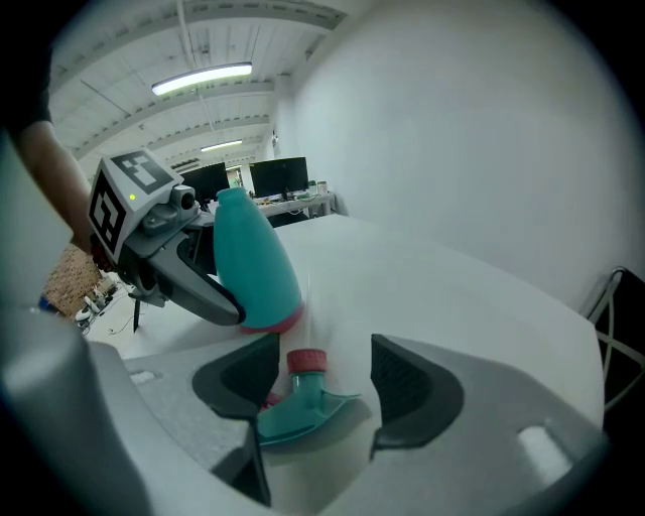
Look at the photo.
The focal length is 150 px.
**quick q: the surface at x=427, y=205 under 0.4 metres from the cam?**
no

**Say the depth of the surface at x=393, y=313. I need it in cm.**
Around 15.2 centimetres.

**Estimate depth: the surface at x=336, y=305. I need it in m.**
0.177 metres from the camera.

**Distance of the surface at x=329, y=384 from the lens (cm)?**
I'd say 9.8 centimetres.

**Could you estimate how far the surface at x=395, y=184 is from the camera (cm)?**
100.3 centimetres or so.

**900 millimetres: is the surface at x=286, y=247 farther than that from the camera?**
no

